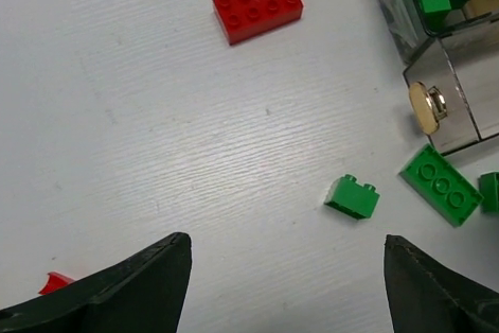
The sideways direction that takes the gripper away from the red lego @ x=252, y=10 is right.
Shifting the red lego @ x=252, y=10 onto where the green lego @ x=429, y=174 is means going, along the camera's axes, 140 mm right, 124 mm down and 19 mm forward.
